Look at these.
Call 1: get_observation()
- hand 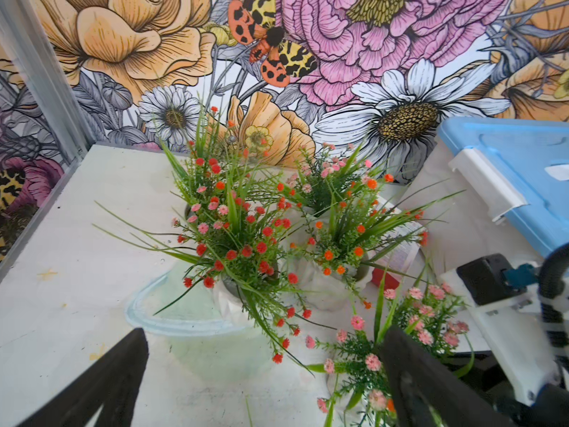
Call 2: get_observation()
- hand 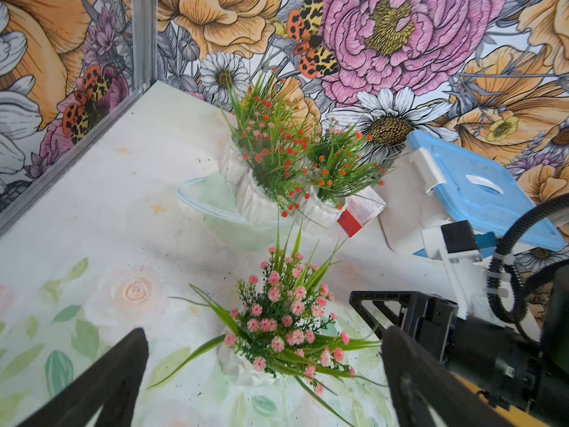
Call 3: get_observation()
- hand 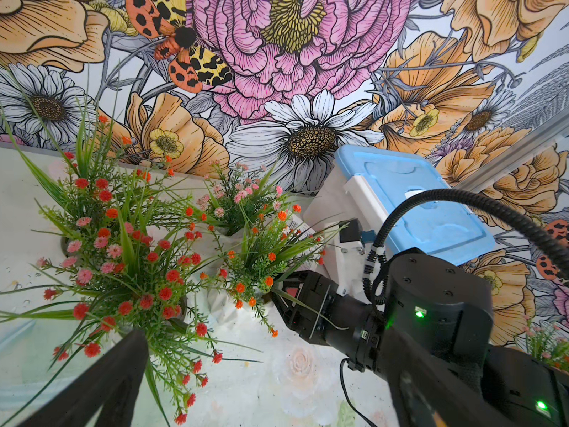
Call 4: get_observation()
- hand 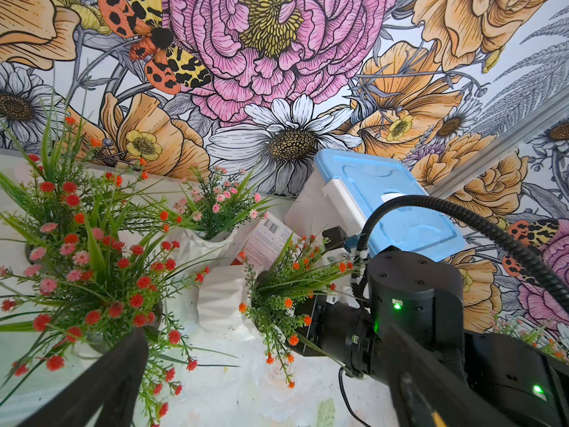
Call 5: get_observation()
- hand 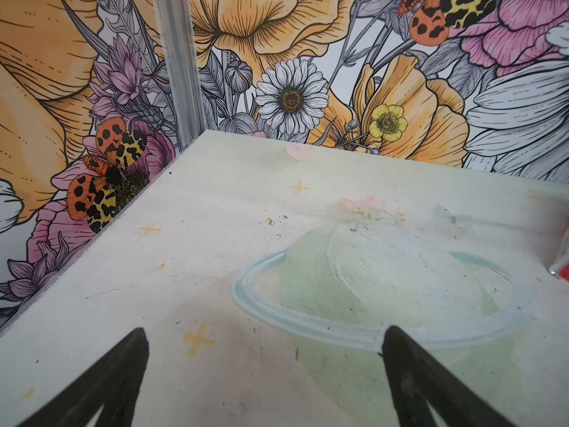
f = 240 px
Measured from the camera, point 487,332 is 21.1 cm away.
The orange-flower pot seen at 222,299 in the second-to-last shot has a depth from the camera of 30.1 cm.
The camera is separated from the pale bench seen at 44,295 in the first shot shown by 29.2 cm.
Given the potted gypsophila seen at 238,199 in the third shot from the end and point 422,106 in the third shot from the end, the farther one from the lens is point 422,106 in the third shot from the end.
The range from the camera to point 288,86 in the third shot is 40.1 cm.
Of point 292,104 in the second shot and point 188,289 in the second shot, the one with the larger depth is point 292,104 in the second shot.
